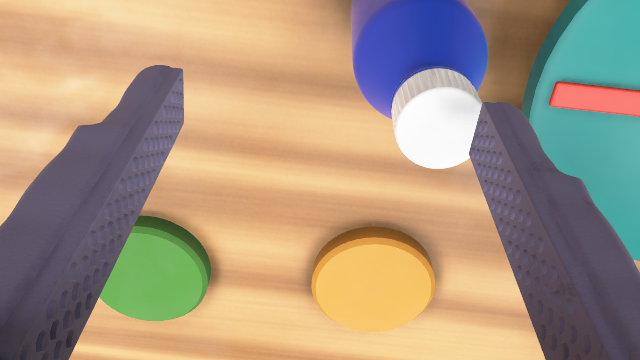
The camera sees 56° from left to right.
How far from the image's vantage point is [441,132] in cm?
18.2

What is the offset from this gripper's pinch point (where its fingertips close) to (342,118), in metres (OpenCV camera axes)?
(0.009, -0.014, 0.157)

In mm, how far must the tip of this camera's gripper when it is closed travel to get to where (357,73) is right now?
67

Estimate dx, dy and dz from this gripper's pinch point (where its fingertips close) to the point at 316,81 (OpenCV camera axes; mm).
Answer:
(-5, -32, 146)

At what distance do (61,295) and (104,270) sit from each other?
0.018 meters

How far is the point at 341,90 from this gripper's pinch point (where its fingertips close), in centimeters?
15.1

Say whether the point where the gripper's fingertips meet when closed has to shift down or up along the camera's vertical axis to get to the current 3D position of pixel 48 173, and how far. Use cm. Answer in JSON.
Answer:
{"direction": "down", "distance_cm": 1.8}

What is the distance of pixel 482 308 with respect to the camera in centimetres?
39.2

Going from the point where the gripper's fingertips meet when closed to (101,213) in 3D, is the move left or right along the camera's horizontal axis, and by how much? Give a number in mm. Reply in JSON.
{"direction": "left", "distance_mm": 41}

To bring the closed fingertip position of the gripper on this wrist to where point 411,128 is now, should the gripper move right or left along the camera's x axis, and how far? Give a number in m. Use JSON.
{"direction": "right", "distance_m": 0.025}

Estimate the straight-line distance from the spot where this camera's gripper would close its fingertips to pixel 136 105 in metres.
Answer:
0.054

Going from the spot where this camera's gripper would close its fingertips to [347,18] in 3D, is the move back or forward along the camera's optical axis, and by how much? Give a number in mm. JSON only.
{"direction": "forward", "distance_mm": 129}

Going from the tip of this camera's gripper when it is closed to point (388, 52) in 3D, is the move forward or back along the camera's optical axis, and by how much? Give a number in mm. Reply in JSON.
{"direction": "forward", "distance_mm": 44}

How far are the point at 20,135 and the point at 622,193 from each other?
32.0cm

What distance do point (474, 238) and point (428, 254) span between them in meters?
0.029

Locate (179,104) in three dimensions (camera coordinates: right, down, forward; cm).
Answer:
(-3.8, -2.0, 16.1)

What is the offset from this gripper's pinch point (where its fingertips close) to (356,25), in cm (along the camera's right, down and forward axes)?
(1.2, -4.3, 7.5)

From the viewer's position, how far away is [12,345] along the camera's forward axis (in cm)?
7.8

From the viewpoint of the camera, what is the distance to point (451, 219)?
14.03 inches

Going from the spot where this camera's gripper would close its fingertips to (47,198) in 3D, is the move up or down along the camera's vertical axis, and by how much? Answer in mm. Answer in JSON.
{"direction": "down", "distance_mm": 22}
